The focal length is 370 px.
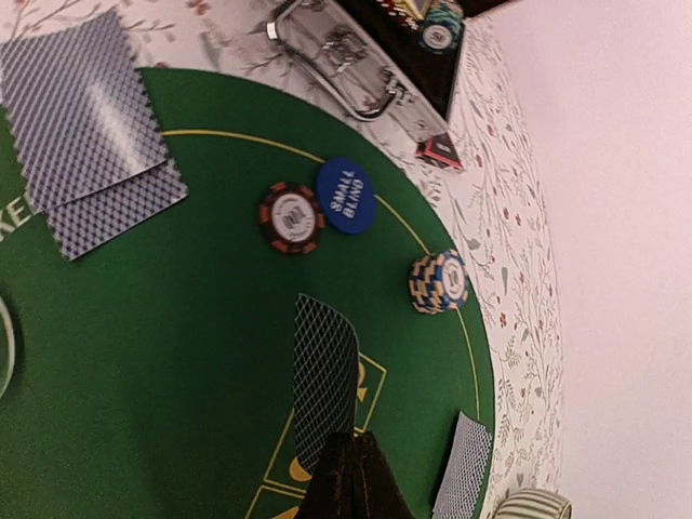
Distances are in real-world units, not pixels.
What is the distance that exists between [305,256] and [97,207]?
0.354ft

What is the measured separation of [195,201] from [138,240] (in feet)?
0.11

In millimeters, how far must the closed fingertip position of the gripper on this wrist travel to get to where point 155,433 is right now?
92

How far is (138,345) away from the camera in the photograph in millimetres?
131

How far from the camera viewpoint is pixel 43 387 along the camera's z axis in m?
0.10

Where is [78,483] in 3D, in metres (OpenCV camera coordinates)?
(-0.107, 0.090, 0.100)

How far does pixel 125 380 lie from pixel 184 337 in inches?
1.26

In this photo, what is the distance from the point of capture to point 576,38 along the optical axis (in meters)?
0.45

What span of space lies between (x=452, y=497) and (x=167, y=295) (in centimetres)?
26.0

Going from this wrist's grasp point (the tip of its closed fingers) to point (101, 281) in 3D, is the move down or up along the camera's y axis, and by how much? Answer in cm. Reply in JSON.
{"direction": "up", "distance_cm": 4.3}

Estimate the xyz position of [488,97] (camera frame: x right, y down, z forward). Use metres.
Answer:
(0.186, -0.212, 0.434)

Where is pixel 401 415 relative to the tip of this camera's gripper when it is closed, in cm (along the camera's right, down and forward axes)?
(3.5, 5.4, 13.7)

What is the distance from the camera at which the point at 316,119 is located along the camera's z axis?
215 mm

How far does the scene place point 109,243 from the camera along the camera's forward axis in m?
0.13

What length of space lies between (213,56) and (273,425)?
0.20m

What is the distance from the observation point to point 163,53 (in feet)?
0.50

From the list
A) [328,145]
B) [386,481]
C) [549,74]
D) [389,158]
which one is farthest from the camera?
[549,74]

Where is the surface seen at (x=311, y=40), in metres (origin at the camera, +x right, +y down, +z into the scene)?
(-0.025, -0.151, 0.225)

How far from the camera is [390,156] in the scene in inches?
10.45

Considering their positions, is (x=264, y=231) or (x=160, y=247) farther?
(x=264, y=231)

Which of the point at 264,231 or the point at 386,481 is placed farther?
the point at 264,231

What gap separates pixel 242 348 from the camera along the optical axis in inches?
6.44

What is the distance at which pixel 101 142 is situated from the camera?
0.408 feet

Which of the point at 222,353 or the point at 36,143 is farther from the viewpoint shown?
the point at 222,353

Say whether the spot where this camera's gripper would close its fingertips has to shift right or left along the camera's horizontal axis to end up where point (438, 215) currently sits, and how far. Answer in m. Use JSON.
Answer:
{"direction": "right", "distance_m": 0.072}

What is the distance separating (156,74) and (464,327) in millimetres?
285

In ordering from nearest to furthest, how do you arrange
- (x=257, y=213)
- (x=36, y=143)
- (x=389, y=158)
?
(x=36, y=143) < (x=257, y=213) < (x=389, y=158)
